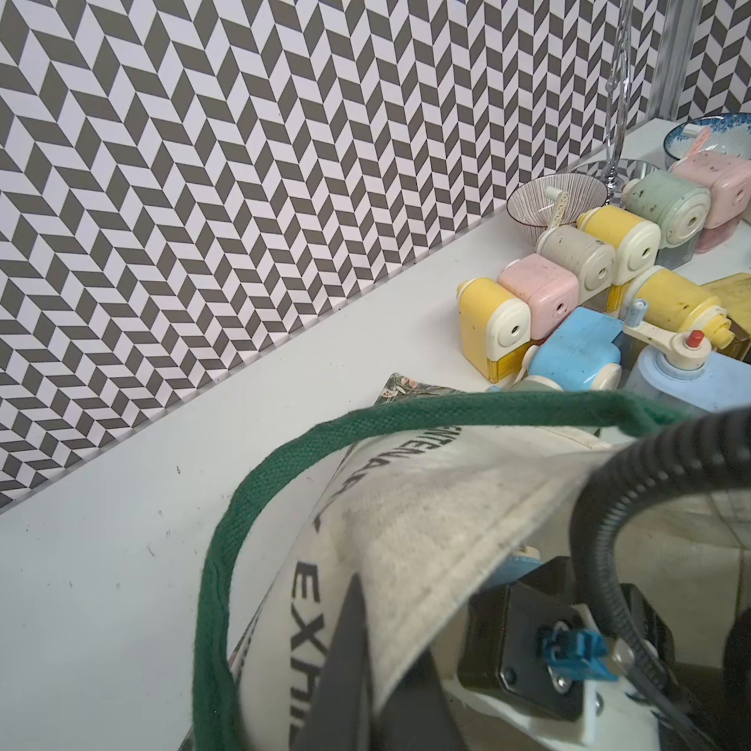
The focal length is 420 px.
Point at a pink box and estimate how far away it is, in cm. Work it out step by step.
Position in the image: (728, 173)
Edge pixels: (704, 151), (741, 214)
Span in pixels = sqrt((741 - 704)**2 + (214 - 151)**2) = 73 px
Real span ~ 8.1 cm
Distance from the camera = focal length * real span / span in pixels = 420 * 8.1 / 73 = 46.6 cm
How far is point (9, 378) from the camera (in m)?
0.507
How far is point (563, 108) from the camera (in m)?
0.675
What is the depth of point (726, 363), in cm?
34.8
